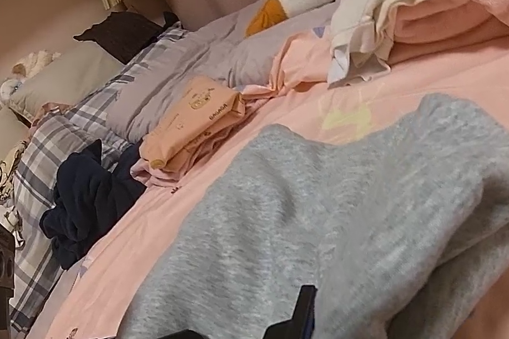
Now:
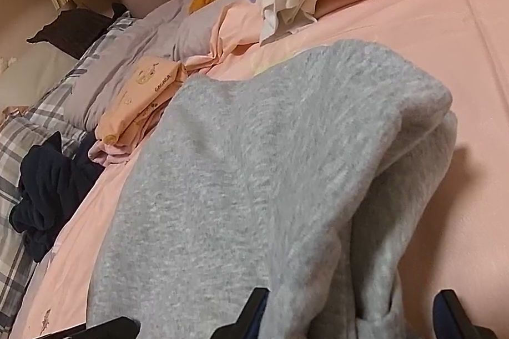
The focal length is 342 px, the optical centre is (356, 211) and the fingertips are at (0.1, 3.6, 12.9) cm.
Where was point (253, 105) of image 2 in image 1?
[340, 171]
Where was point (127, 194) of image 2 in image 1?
[191, 232]
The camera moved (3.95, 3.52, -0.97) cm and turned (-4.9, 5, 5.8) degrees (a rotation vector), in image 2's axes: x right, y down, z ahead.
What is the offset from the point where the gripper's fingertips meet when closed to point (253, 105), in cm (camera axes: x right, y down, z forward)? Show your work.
In image 1: (340, 171)
Lens distortion: too large to triangulate
Estimated depth ≈ 20.0 cm
Right of the camera ≈ -6.5 cm
Down from the camera ≈ -6.6 cm
Offset = (right, down, depth) - fingertips = (-6.5, -6.6, 20.0) - (0.1, 3.6, 12.9) = (-6.6, -10.2, 7.1) cm
Between the fingers? no
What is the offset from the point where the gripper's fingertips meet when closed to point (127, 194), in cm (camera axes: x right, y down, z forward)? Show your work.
In image 1: (191, 232)
Lens distortion: too large to triangulate
Estimated depth ≈ 20.7 cm
Right of the camera ≈ -16.6 cm
Down from the camera ≈ -1.3 cm
Offset = (right, down, depth) - fingertips = (-16.6, -1.3, 20.7) - (0.1, 3.6, 12.9) = (-16.7, -4.9, 7.8) cm
Between the fingers? no
